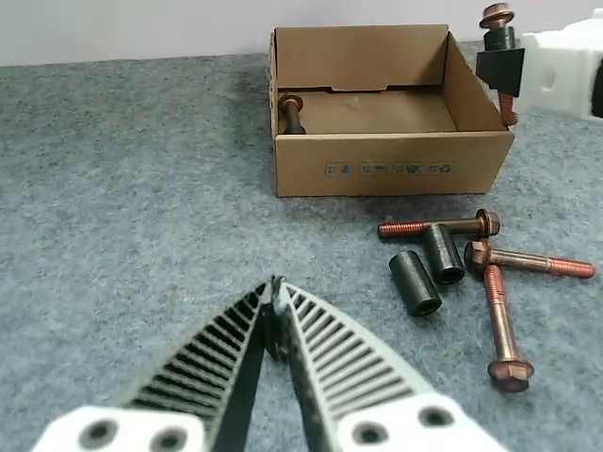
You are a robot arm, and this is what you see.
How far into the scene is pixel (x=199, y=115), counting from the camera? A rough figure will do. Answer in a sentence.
As far as I can tell, pixel (x=199, y=115) is 14 in from the camera.
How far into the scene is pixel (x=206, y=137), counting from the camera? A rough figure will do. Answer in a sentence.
As far as I can tell, pixel (x=206, y=137) is 14 in from the camera.
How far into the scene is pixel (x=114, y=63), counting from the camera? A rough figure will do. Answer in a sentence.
As far as I can tell, pixel (x=114, y=63) is 17 in from the camera.
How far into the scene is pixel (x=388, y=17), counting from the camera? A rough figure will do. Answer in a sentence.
As far as I can tell, pixel (x=388, y=17) is 17 in from the camera.
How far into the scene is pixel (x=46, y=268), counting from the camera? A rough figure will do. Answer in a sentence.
As far as I can tell, pixel (x=46, y=268) is 10 in from the camera.
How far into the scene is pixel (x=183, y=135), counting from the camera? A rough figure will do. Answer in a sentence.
As far as I can tell, pixel (x=183, y=135) is 14 in from the camera.
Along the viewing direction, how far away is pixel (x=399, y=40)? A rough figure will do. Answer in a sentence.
From where the picture was taken, pixel (x=399, y=40) is about 14 in away.
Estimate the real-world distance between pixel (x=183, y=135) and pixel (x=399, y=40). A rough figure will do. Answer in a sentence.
Taking depth into account, pixel (x=183, y=135) and pixel (x=399, y=40) are 8 in apart.
